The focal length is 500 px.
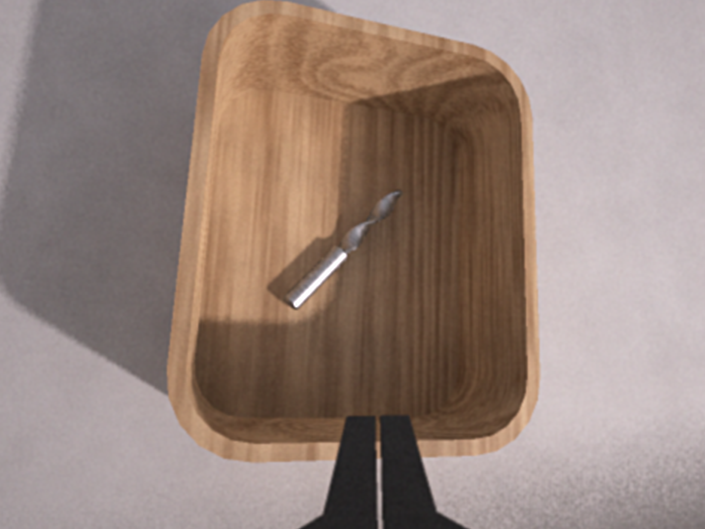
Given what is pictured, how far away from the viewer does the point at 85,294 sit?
23.2 cm

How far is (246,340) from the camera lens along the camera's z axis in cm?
24.4

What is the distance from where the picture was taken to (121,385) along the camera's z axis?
0.756ft

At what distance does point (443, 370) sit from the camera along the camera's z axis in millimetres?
267

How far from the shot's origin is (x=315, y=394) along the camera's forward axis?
0.25 m

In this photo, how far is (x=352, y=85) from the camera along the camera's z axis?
258 millimetres

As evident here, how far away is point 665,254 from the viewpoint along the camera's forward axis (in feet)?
1.06

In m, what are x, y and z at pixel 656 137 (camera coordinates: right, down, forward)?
(0.213, -0.089, 0.337)

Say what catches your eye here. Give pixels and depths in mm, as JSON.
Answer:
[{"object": "bin", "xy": [413, 271], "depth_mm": 272}]

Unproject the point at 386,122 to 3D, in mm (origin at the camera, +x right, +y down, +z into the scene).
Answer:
(20, -81, 281)

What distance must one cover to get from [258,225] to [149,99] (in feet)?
0.28

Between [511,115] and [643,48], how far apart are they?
0.638 ft

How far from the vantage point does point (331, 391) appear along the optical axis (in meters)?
0.25

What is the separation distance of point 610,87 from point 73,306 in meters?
0.35

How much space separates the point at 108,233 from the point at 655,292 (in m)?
0.32
